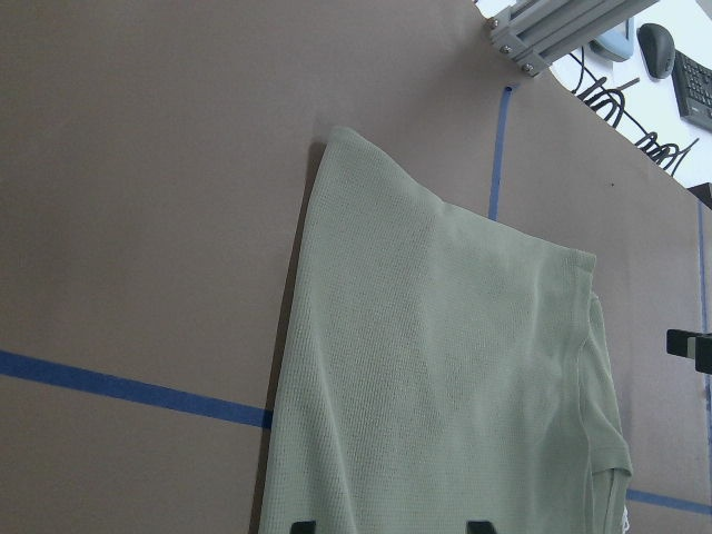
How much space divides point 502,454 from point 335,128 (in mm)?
275

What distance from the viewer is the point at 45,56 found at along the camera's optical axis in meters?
0.268

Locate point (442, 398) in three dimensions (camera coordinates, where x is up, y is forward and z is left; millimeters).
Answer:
(-93, 373, -62)

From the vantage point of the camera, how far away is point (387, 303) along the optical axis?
362 mm

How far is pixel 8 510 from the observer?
0.223 metres

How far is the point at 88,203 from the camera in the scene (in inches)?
10.48

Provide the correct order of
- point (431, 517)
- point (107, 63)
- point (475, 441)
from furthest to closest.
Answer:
point (475, 441)
point (431, 517)
point (107, 63)

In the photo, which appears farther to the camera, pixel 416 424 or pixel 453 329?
pixel 453 329

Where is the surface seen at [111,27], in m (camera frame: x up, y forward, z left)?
(0.137, 0.291, 0.138)

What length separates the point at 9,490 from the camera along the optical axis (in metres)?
0.225

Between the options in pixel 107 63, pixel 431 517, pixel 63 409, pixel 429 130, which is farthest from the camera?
pixel 429 130

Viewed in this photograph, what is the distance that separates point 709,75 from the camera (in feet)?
3.616

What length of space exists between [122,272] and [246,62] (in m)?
0.160

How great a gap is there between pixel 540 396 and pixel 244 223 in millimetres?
287

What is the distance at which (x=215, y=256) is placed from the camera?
300 millimetres

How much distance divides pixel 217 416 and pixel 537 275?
1.021ft

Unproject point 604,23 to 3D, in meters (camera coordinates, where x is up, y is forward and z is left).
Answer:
(0.212, 0.445, -0.214)

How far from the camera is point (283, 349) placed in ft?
1.028

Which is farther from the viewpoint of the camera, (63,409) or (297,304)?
(297,304)

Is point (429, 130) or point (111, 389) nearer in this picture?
point (111, 389)

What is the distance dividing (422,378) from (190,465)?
16.6 centimetres

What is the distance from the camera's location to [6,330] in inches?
9.27

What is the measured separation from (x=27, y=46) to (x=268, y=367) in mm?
213
